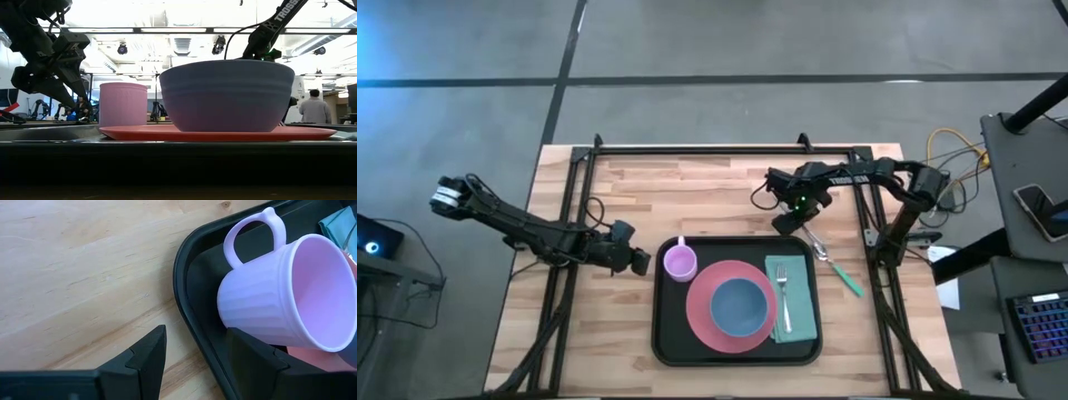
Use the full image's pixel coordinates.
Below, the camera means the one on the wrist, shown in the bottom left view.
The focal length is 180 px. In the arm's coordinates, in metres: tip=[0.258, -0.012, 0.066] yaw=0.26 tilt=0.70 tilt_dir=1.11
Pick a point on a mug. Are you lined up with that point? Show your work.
Mug: at (278, 295)
Where the gripper would land if it went straight down: (157, 332)
Error right in the image ≈ 0.050 m
Error up in the image ≈ 0.025 m
Image right, in the arm's axes = (cos(yaw), sin(yaw)) = (cos(0.26), sin(0.26)) = (0.966, 0.257)
Image up, in the arm's axes = (-sin(yaw), cos(yaw)) = (-0.257, 0.966)
Move = error right × image right + error up × image up = 0.050 × (0.966, 0.257) + 0.025 × (-0.257, 0.966) = (0.042, 0.037) m
New position = tip + move = (0.258, -0.012) + (0.042, 0.037) = (0.300, 0.025) m
Distance to move = √(0.042² + 0.037²) = 0.056 m
Lined up (within 0.02 m)? 0.056 ≥ 0.02, so no
